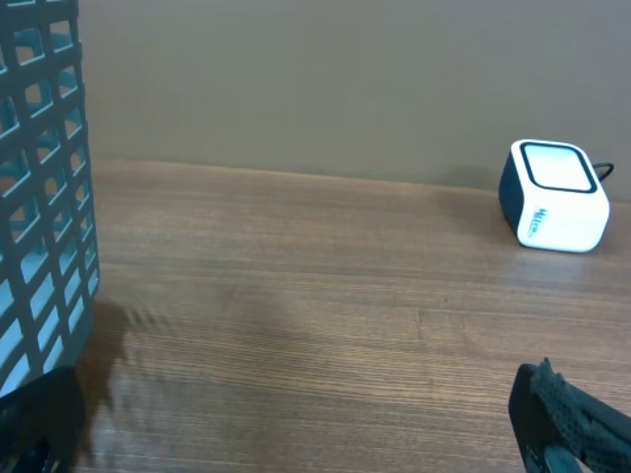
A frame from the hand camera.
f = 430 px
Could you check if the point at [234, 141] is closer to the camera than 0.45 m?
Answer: no
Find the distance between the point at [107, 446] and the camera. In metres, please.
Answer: 0.247 m
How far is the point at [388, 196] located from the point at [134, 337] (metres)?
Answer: 0.367 m
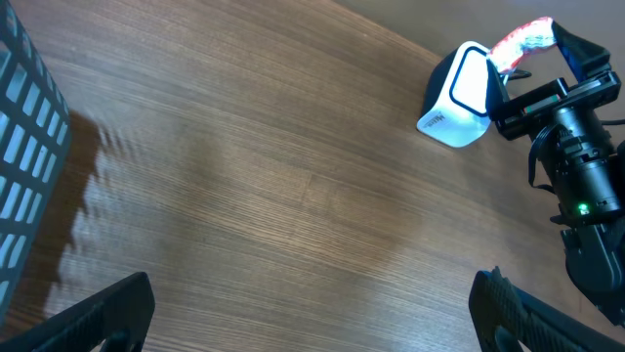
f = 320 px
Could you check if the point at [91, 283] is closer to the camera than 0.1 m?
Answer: no
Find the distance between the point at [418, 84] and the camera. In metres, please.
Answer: 0.505 m
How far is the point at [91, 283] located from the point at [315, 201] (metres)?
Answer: 0.252 m
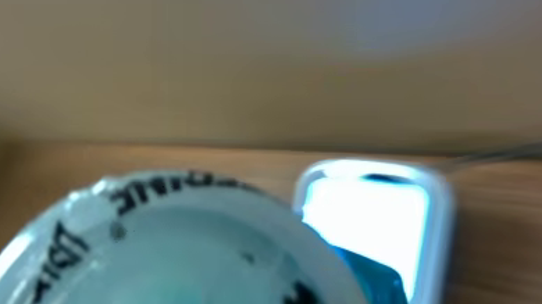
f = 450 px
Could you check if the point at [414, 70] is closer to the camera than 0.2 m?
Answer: no
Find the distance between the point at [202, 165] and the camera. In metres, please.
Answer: 0.517 m
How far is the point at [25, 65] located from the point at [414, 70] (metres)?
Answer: 0.422 m
